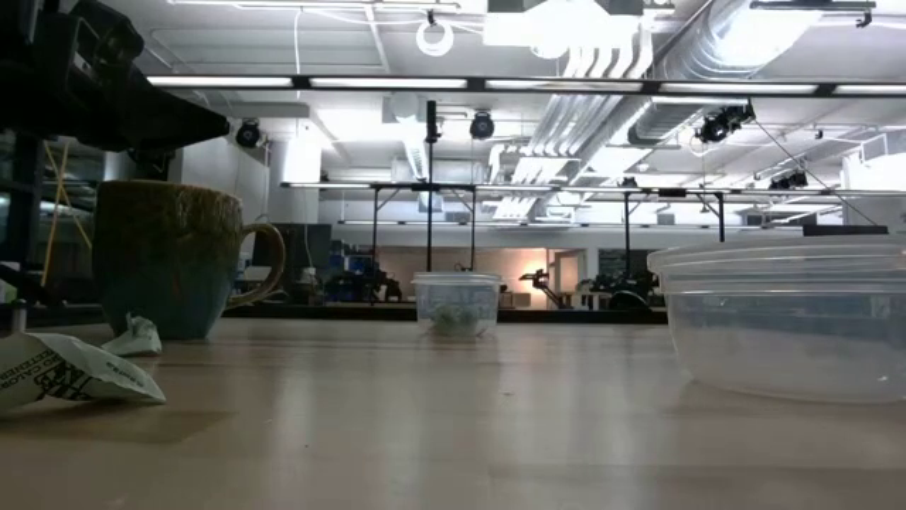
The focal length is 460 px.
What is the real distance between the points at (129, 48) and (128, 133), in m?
0.10
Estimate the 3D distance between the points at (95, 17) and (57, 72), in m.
0.11
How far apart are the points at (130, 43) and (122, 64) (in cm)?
7.5
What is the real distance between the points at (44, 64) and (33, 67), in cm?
0.7
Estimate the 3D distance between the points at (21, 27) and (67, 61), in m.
0.13
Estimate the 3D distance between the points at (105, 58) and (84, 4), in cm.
4.0
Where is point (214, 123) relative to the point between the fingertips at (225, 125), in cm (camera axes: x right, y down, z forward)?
-0.2, 0.3, -1.5
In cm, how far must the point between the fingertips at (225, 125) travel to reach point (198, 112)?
2.5
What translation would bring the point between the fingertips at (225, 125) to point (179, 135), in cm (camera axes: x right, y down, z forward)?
-4.2, 0.9, 0.1
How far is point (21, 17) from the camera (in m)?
0.37
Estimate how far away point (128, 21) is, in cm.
38.9
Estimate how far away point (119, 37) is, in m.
0.39
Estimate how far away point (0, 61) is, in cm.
35.2
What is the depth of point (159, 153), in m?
0.42
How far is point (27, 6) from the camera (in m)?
0.37
